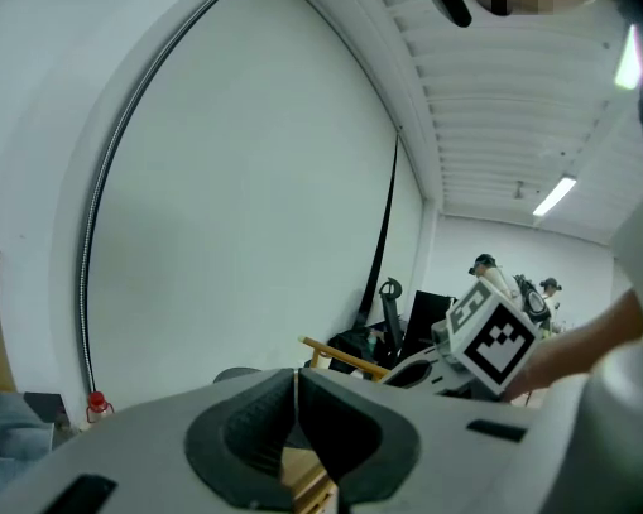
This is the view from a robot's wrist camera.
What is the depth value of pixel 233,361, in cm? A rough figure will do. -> 57 cm.
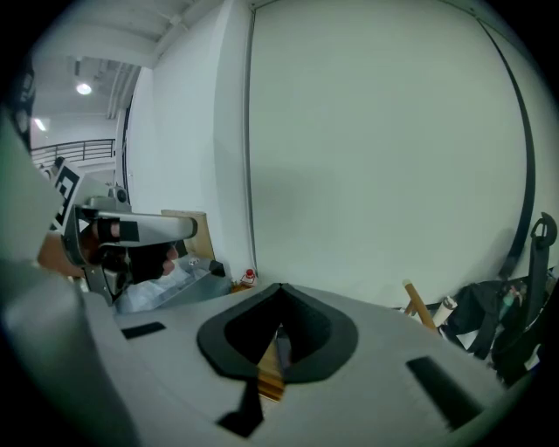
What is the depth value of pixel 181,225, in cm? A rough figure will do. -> 11 cm.
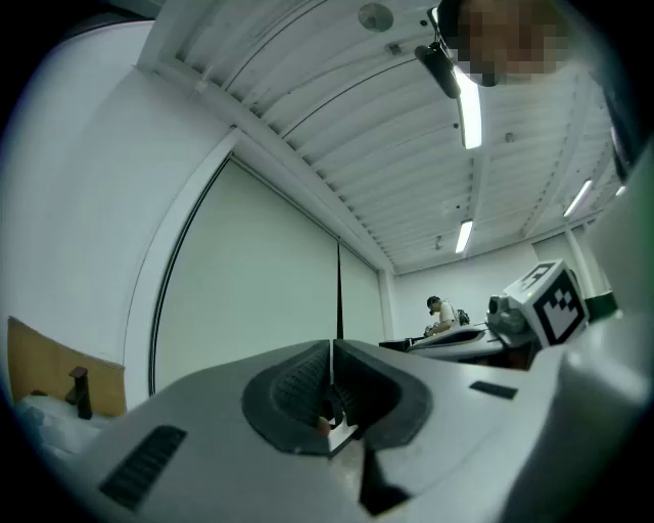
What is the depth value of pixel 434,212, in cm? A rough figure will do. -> 223 cm.
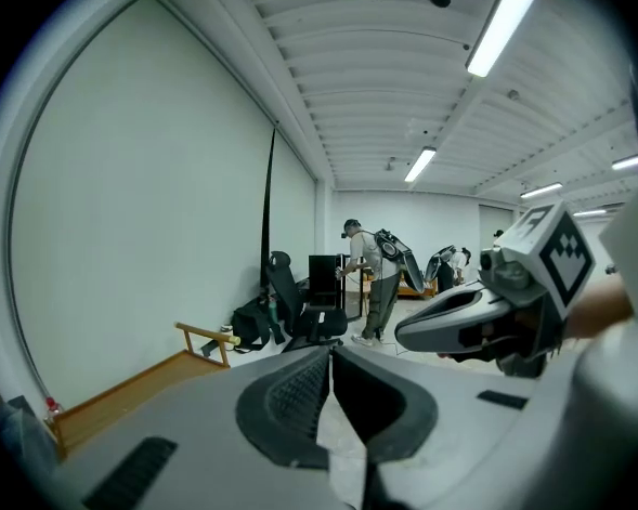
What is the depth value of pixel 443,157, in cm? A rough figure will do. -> 235 cm.
